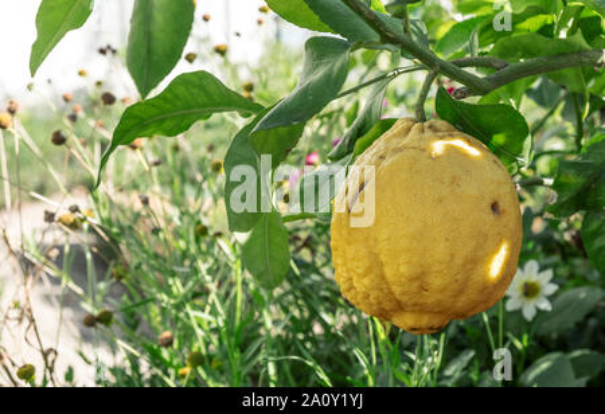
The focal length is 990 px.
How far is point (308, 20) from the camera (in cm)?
46.7
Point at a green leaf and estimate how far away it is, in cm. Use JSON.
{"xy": [178, 109], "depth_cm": 47.5}
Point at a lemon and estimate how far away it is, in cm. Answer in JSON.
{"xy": [425, 229], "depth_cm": 42.1}
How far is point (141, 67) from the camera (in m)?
0.415
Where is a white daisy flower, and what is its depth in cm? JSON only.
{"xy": [531, 291], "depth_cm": 83.9}
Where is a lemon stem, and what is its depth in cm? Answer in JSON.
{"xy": [424, 97], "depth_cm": 46.2}
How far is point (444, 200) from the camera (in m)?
0.421
